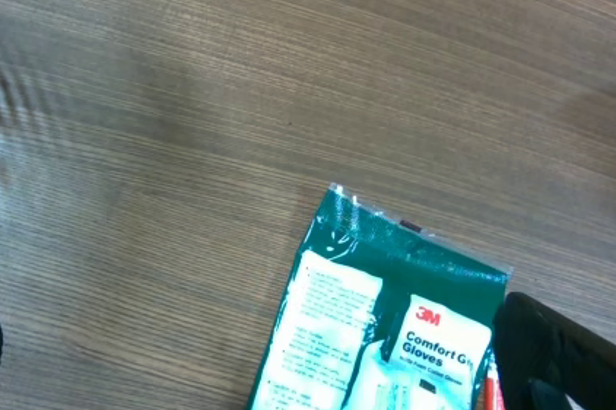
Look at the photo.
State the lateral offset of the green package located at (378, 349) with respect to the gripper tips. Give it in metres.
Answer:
right 0.078 m
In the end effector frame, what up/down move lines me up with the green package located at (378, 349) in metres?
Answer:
down 0.155 m
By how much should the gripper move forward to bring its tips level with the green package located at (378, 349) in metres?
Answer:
0.131 m
